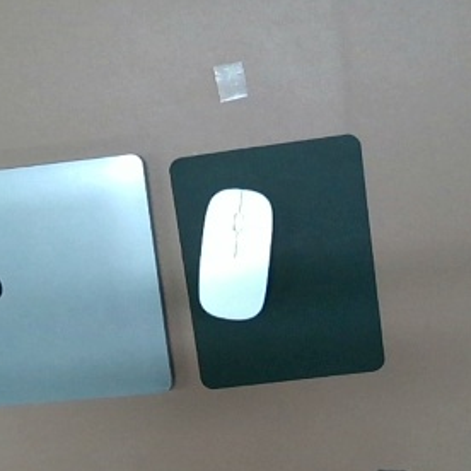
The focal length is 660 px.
Estimate the white mouse located at (236, 253)'s real width, not how big it looks in the image. (in millimetres) Just the number.
=> 56
Guess the length of the white mouse located at (236, 253). (in millimetres) Just the number.
=> 110
Could you estimate how far the white mouse located at (236, 253) is from the camera in millimetres? Just the number.
=> 554
If you measured straight from the white mouse located at (236, 253) to the laptop located at (4, 287) with a ruler, what would you get in millimetres? Just the number.
=> 210
